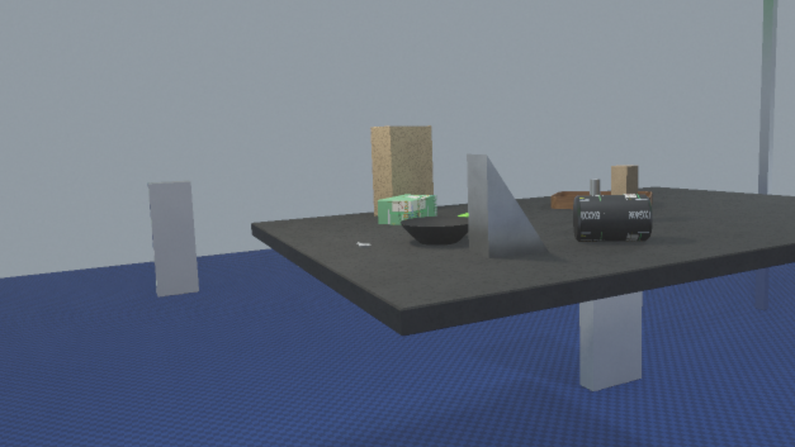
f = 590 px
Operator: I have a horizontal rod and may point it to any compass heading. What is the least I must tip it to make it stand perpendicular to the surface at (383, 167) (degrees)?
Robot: 0 deg
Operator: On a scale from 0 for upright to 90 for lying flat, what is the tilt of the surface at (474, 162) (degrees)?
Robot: 0 deg
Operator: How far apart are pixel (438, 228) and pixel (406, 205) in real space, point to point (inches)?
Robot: 11 inches
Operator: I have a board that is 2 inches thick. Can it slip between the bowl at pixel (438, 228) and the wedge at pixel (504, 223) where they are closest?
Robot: No
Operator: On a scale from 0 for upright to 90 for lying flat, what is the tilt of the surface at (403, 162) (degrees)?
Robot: 0 deg
